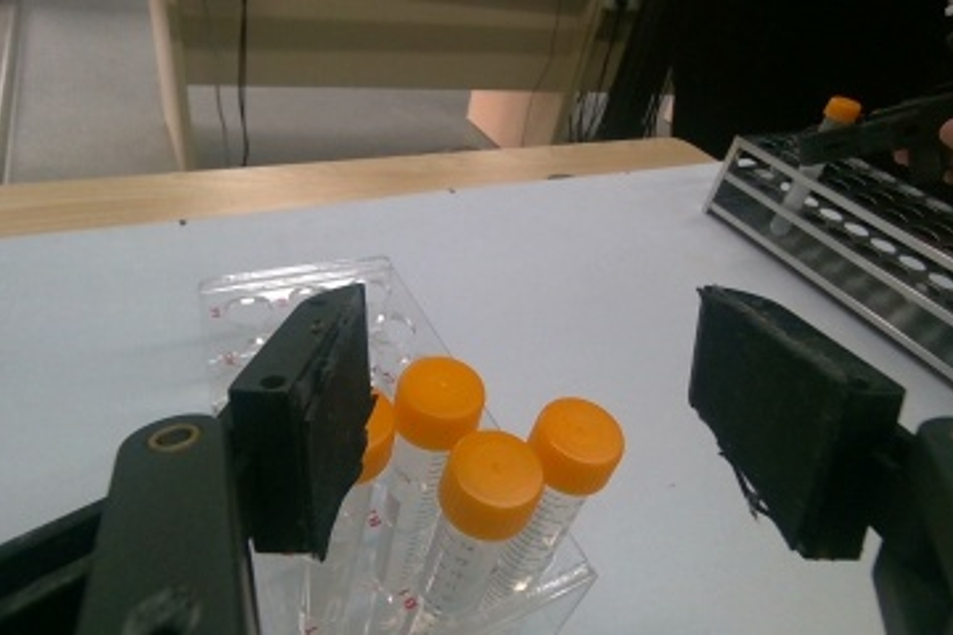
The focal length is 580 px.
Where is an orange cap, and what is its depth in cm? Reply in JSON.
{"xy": [491, 482], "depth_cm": 11.6}
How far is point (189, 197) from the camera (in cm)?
42.5
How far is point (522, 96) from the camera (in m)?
2.065
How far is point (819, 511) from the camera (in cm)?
7.5
